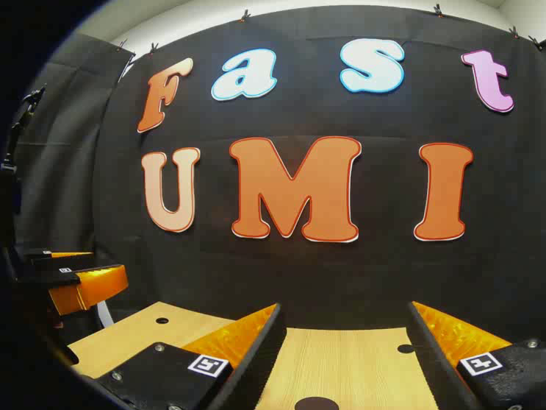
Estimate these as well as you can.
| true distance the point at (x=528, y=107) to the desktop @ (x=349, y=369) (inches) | 43 |
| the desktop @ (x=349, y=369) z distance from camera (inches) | 17 |
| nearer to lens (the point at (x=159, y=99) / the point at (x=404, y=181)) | point at (x=404, y=181) |
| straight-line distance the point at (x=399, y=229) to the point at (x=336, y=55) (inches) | 25 |
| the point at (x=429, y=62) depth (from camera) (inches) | 19 |
